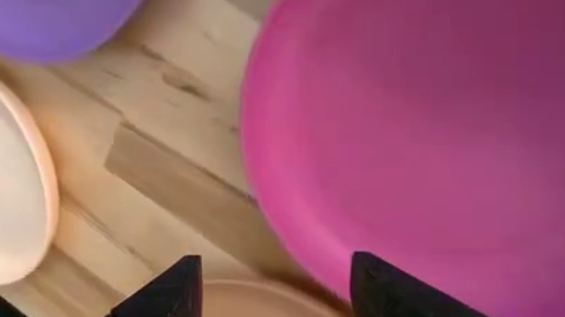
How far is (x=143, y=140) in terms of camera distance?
0.920 ft

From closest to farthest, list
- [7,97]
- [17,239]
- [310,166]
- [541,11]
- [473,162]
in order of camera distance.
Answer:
[541,11]
[473,162]
[310,166]
[7,97]
[17,239]

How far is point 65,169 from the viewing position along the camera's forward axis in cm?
30.5

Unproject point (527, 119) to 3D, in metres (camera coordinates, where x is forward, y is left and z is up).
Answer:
(0.219, -0.109, 0.017)

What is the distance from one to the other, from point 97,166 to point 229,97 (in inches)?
4.34

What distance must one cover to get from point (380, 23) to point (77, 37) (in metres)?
0.166

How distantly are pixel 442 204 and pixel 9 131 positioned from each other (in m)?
0.287

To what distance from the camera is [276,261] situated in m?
0.278

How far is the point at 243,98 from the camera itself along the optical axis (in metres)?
0.230

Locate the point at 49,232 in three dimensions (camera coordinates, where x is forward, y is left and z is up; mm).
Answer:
(303, 165, -52)

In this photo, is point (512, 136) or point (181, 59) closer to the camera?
point (512, 136)

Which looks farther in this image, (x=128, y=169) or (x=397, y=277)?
(x=128, y=169)

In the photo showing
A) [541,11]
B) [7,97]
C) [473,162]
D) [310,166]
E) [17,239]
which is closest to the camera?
[541,11]

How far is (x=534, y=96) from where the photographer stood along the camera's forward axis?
0.704ft

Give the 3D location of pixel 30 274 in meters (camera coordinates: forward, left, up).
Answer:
(0.350, 0.209, -0.095)

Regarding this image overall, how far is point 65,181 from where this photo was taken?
30.9 cm

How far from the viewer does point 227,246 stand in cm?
28.5

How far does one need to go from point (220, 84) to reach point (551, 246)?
0.186 m

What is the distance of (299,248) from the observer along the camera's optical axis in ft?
0.834

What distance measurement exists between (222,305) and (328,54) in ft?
0.559

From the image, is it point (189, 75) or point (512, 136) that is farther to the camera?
point (189, 75)

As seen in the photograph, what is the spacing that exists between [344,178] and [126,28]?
0.151 m

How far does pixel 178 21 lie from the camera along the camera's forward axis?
25.1 cm
